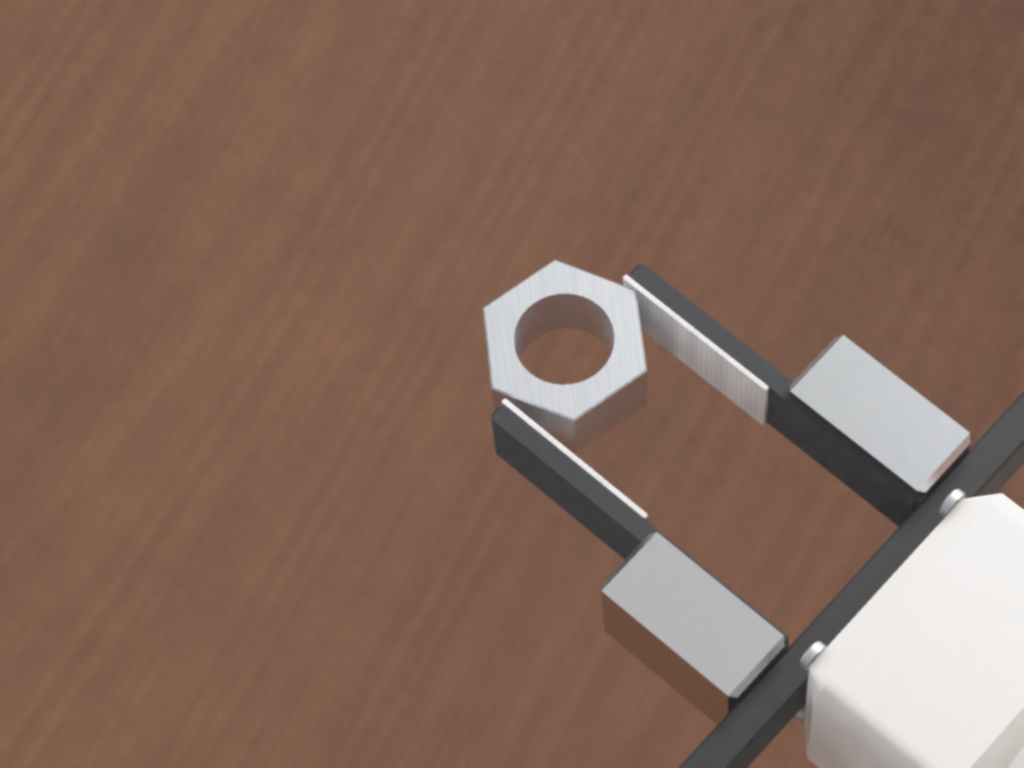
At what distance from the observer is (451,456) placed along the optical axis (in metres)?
1.341

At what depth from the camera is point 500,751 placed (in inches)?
51.05

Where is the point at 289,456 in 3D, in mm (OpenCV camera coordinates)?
(-91, 30, 1343)

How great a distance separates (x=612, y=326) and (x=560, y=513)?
0.791 meters

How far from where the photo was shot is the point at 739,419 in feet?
4.409

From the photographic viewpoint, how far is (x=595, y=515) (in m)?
0.533

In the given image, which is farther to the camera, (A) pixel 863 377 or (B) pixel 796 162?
(B) pixel 796 162

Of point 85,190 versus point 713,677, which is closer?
point 713,677

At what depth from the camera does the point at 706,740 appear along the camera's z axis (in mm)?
513

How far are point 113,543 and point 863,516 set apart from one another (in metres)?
0.304

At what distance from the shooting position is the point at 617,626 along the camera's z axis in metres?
0.529

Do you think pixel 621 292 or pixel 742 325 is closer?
pixel 621 292

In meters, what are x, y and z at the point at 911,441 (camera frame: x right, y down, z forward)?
(0.064, 0.009, 0.528)

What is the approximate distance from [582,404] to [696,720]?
0.776 meters

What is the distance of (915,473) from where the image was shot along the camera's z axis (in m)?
0.526

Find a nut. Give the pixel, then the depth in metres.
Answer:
(574, 308), 0.550 metres

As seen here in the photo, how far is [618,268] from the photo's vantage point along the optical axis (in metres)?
1.369

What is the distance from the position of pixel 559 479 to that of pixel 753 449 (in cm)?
81.1
